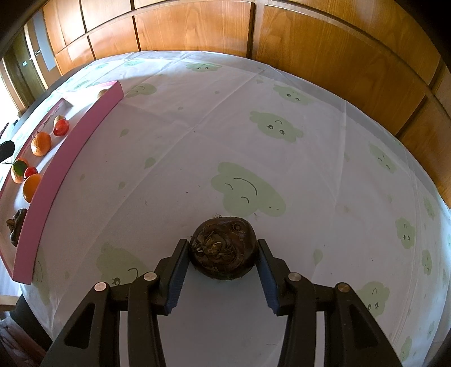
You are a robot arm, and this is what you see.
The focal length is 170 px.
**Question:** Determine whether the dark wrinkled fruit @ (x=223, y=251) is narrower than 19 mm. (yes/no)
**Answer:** No

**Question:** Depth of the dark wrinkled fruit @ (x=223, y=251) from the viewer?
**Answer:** 101 mm

